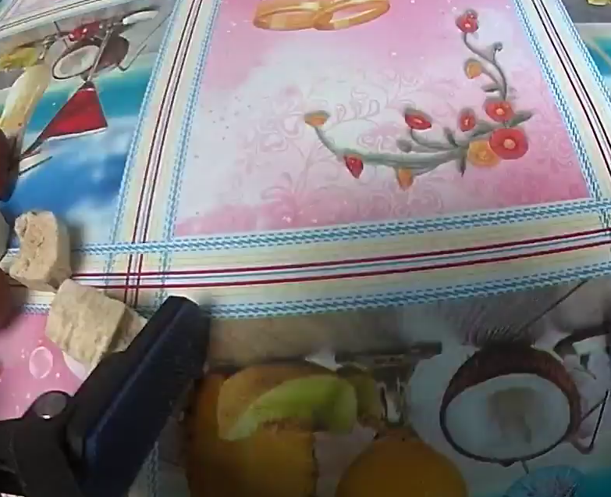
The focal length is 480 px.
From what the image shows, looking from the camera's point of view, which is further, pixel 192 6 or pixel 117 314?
pixel 192 6

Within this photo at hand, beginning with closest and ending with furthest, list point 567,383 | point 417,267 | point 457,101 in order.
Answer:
point 567,383, point 417,267, point 457,101

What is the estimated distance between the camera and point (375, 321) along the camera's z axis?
11.5 centimetres

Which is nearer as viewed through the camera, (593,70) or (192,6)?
(593,70)

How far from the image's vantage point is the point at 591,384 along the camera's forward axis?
97mm

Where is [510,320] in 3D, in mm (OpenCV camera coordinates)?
(49, 19, 108)

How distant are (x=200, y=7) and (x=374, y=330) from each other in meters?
0.15

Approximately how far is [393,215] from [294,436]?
6.3 centimetres

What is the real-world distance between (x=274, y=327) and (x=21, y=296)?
8.6 centimetres

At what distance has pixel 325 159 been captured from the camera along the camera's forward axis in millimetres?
138

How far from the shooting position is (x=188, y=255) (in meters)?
0.13

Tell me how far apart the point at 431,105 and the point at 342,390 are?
9.0cm

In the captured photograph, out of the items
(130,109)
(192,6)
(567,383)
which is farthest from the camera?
(192,6)

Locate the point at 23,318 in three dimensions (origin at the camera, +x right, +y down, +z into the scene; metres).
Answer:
(-0.089, 0.025, 0.132)

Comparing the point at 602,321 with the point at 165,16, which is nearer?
the point at 602,321

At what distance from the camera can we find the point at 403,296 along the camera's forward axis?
116 millimetres

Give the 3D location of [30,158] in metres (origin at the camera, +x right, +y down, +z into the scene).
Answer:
(-0.108, -0.029, 0.161)

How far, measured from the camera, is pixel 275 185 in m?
0.14

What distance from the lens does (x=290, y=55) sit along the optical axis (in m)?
0.16

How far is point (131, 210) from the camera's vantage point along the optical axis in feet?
0.47

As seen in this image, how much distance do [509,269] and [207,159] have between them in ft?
0.31

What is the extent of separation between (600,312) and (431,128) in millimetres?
73

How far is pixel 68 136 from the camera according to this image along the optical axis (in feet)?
0.53
